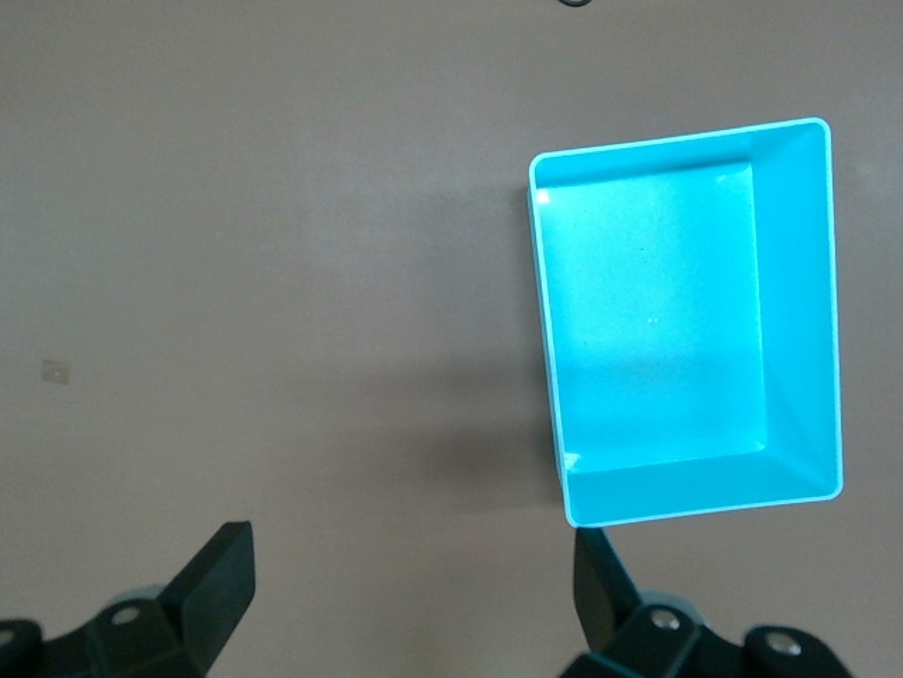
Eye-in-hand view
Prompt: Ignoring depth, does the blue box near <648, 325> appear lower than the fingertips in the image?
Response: no

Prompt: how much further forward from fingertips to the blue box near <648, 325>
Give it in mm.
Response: 389

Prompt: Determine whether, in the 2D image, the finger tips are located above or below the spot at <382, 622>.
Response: above

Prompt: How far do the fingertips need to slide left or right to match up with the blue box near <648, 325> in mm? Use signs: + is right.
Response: 209

